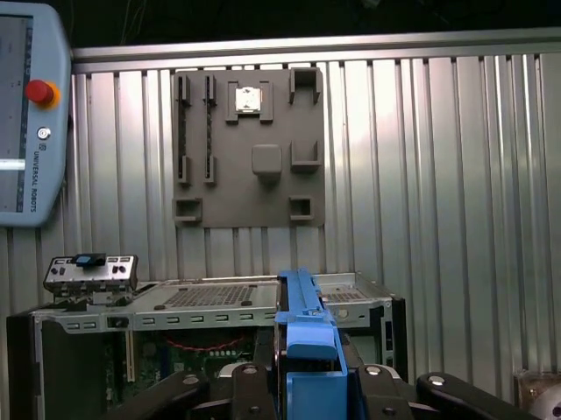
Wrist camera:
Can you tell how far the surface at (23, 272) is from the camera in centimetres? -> approx. 48.0 centimetres
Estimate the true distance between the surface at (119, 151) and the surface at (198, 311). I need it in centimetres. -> approx. 29.4 centimetres
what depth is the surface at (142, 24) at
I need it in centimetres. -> approx. 133.0 centimetres
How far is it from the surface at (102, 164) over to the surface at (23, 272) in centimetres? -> approx. 18.7 centimetres
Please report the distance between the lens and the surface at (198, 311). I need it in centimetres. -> approx. 30.8 centimetres
